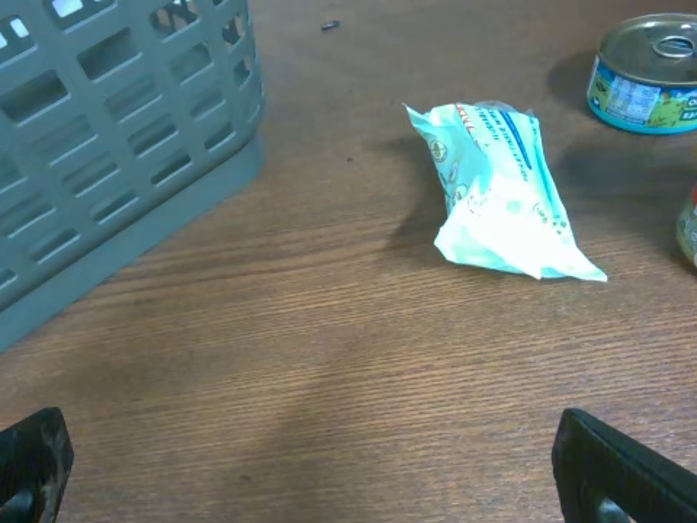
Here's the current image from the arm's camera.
Find the distance between the surface at (141, 146) and the camera.
Options: 9.5 in | 16.5 in
9.5 in
Depth ordering question: the can near (668, 71) in front of the pouch near (503, 189) relative to the camera?
Options: No | Yes
No
Out of the surface at (389, 288) and the surface at (651, 440), which is closer in?
Options: the surface at (389, 288) | the surface at (651, 440)
the surface at (651, 440)
